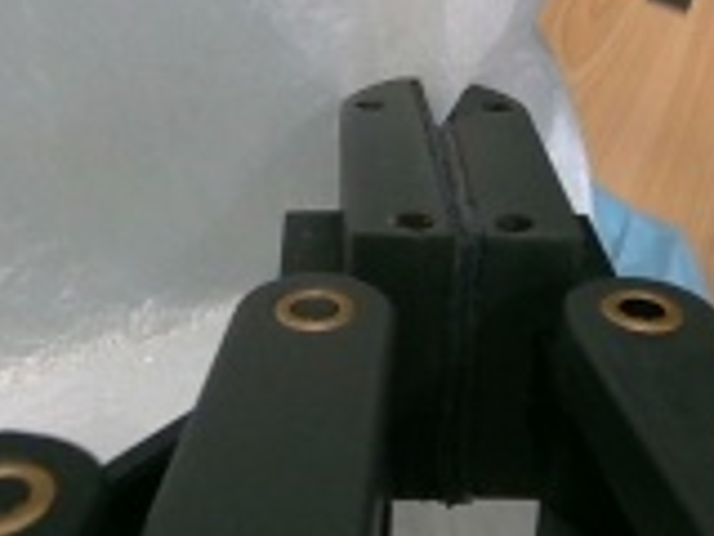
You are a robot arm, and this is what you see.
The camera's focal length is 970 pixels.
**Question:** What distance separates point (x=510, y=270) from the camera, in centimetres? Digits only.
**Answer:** 8

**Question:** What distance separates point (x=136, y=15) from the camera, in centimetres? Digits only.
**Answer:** 15

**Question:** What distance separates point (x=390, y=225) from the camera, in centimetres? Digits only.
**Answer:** 9

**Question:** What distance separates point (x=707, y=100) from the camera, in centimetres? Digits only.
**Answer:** 43

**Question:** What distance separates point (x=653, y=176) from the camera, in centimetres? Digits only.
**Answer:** 40

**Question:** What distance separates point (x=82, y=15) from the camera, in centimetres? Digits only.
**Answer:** 15

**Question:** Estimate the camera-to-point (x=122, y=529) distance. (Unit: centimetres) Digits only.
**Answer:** 7

